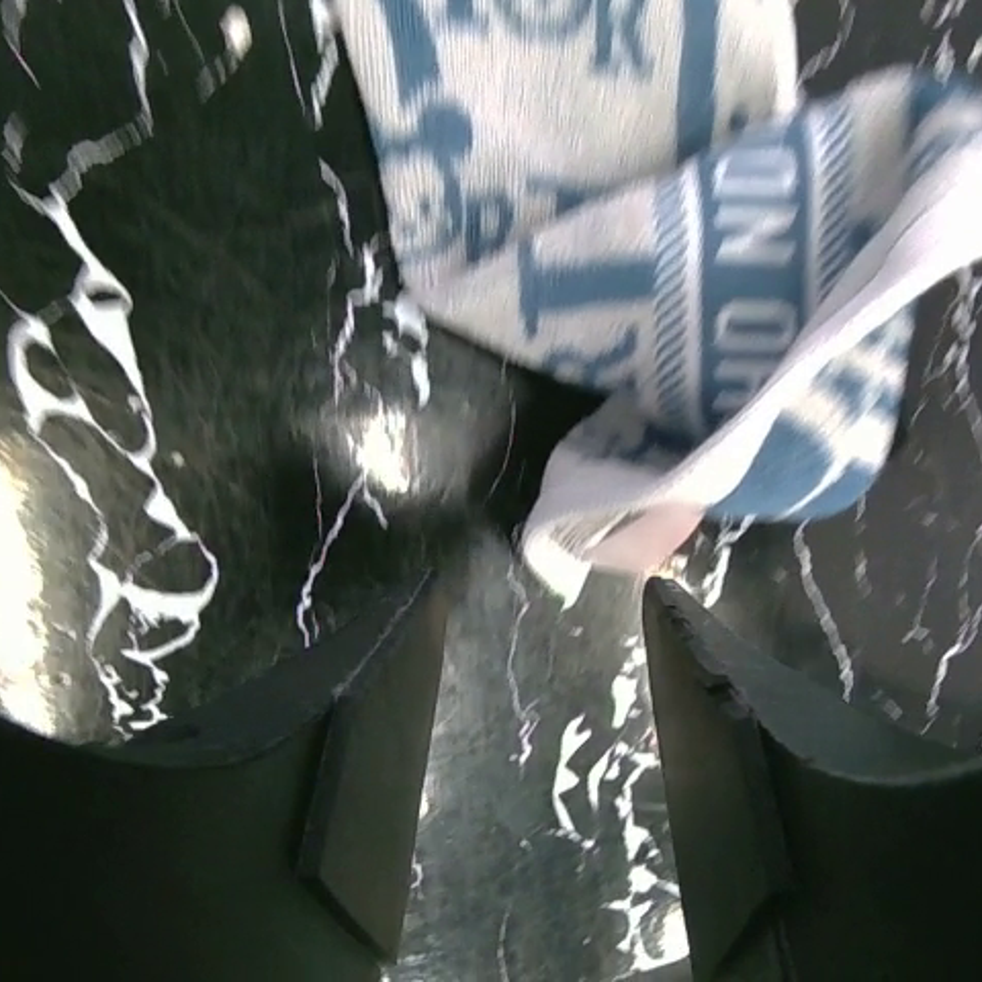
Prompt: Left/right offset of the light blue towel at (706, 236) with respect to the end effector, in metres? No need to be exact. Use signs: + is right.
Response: 0.03

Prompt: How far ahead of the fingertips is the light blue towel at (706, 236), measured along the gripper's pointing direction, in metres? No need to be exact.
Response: 0.07

